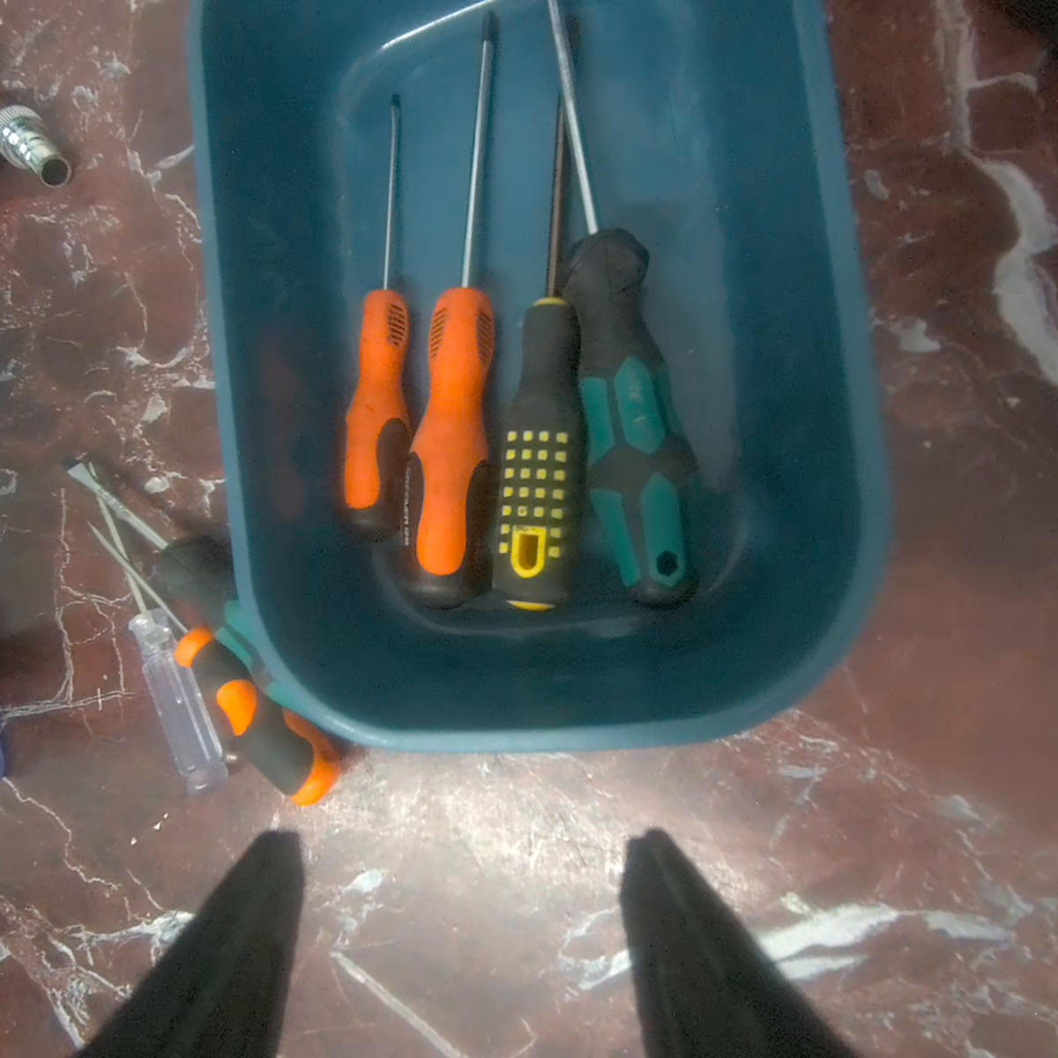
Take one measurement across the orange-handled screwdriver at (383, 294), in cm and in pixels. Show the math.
Real size ~ 16.0 cm
Endpoints: (373, 540), (392, 96)
Size in pixels = sqrt((392 - 373)**2 + (540 - 96)**2) = 444 px
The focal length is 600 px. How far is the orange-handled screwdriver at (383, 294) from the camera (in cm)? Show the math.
Depth = focal length * real size / size in pixels = 600 * 16.0 / 444 = 21.6 cm
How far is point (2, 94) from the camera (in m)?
0.30
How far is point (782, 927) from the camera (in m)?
0.19
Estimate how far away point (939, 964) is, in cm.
17.9
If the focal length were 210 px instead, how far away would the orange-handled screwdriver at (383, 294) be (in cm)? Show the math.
Depth = focal length * real size / size in pixels = 210 * 16.0 / 444 = 7.6 cm
